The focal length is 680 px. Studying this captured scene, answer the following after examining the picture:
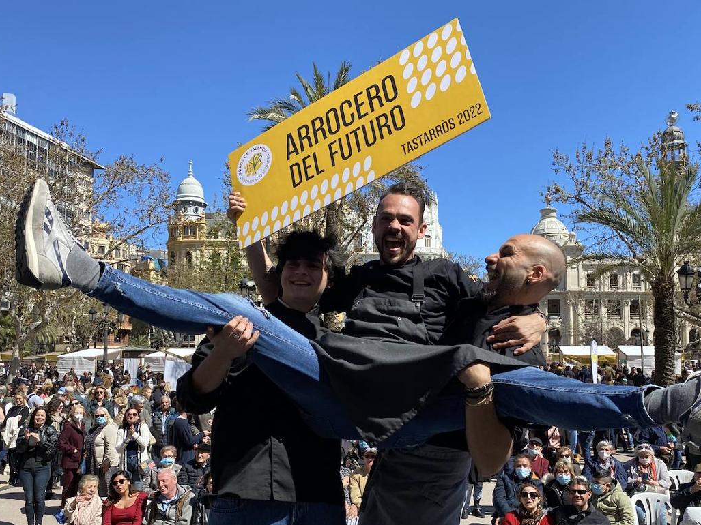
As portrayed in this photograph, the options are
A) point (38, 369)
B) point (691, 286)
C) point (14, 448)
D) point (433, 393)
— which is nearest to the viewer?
point (433, 393)

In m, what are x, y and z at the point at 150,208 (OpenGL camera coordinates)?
(-6.54, 1.75, -22.52)

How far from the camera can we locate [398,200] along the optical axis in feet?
10.3

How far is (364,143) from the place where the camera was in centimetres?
324

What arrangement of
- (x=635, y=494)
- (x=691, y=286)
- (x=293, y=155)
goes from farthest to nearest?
(x=691, y=286) > (x=635, y=494) > (x=293, y=155)

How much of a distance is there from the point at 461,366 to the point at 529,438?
8.82m

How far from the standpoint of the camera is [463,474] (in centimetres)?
279

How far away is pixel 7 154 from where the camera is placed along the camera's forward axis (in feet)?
70.3

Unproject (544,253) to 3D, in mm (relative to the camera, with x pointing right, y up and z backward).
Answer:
(820, 36, -2851)

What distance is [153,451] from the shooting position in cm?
1100

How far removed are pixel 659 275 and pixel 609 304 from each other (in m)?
52.5

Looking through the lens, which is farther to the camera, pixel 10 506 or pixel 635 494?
pixel 10 506

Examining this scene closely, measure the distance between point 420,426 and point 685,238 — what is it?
1350 centimetres

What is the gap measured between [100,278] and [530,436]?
9.23 m

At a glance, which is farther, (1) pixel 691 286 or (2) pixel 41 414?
(1) pixel 691 286

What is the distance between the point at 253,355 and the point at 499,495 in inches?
273

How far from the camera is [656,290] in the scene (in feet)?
48.7

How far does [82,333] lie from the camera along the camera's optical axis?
54466 millimetres

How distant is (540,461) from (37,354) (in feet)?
169

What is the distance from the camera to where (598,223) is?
14761 mm

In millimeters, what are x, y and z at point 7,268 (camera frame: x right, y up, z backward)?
(-11405, -192, -23040)

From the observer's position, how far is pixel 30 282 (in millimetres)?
2406

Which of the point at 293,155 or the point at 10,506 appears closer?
the point at 293,155
